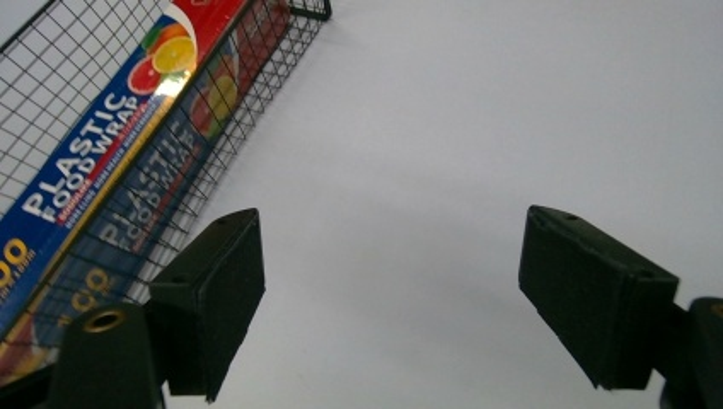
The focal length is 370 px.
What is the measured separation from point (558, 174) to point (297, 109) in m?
0.190

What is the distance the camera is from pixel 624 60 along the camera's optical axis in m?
0.268

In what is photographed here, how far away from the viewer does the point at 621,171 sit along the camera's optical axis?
23.8cm

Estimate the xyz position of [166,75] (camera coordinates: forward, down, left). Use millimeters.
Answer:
(228, -79, 120)

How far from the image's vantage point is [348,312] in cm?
22.2

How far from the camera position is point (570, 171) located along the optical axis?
24.2 cm

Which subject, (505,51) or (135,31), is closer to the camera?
(505,51)

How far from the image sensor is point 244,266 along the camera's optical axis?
0.260 ft

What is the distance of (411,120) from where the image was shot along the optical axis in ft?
0.883

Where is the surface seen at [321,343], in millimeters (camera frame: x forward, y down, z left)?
(217, 81, 23)

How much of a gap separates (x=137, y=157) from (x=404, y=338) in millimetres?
176

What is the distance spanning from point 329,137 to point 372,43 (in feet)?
0.306

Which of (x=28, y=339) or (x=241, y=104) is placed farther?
(x=241, y=104)

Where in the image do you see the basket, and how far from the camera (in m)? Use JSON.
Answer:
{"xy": [212, 145], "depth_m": 0.267}

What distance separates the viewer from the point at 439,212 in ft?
0.789

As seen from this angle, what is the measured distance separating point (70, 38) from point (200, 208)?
241 millimetres

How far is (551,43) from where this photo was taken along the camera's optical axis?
0.921 ft

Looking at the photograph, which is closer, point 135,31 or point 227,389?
point 227,389
